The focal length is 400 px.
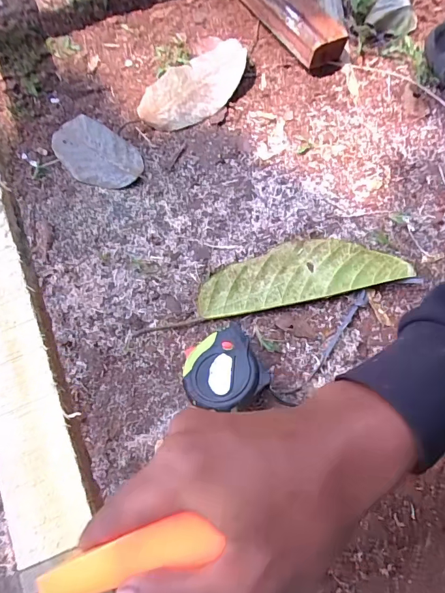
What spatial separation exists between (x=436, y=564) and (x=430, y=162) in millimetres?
452

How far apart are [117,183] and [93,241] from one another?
85mm

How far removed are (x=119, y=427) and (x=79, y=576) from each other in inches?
9.34

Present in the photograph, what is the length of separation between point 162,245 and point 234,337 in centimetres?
15.8

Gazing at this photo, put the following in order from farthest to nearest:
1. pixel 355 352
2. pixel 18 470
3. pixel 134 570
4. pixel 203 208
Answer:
1. pixel 203 208
2. pixel 355 352
3. pixel 18 470
4. pixel 134 570

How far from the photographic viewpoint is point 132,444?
1.334ft

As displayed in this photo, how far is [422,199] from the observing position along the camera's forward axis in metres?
0.499

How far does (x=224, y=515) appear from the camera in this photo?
0.509ft

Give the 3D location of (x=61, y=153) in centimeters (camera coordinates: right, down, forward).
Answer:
(-21.5, -19.1, 53.1)

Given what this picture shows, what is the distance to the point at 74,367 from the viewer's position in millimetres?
436

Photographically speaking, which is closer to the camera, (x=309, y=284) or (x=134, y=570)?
(x=134, y=570)

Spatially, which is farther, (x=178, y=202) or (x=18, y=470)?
(x=178, y=202)

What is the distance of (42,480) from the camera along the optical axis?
291 millimetres

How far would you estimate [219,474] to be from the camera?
0.163 metres

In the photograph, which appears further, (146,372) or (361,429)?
(146,372)

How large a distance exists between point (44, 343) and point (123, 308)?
0.145 metres

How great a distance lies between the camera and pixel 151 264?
477mm

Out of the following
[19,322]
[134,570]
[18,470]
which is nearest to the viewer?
[134,570]

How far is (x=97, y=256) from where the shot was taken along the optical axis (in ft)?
1.581

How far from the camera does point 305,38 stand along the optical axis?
0.547 m

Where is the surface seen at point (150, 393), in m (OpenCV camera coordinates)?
(-0.077, 0.104, 0.425)

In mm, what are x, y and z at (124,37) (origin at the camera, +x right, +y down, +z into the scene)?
(-147, -390, 600)

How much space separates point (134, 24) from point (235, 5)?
16.1 centimetres
